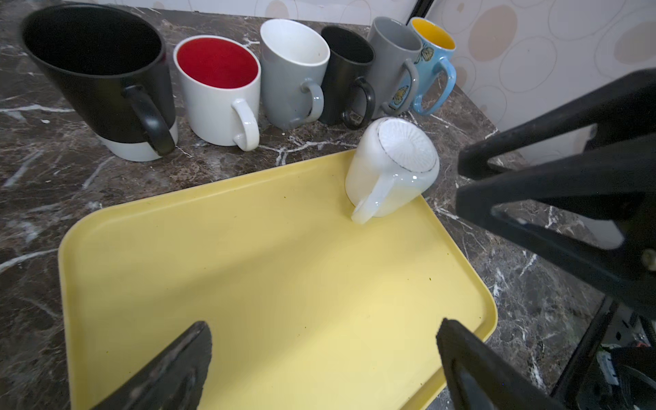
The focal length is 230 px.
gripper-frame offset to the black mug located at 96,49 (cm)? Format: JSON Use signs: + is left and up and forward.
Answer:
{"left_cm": 20.7, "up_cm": 11.4, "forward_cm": 19.0}
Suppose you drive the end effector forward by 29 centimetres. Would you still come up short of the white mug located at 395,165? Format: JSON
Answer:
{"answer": false}
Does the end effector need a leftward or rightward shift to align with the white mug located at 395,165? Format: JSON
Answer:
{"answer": "right"}
